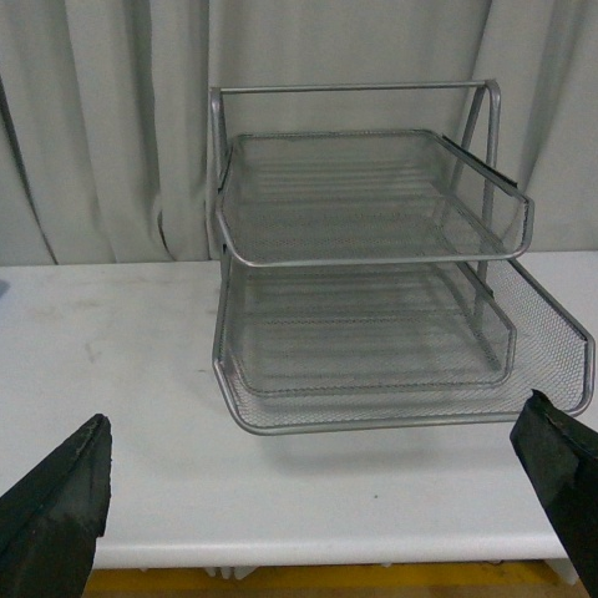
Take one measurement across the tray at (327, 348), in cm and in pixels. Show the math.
Actual size ≈ 25.6 cm
Opposite edges: (216, 346), (593, 349)
Size in the image = sqrt((593 - 216)^2 + (349 - 346)^2) = 377 px
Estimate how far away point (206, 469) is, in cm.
42.4
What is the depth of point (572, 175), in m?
0.659
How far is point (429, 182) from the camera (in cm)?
70.5
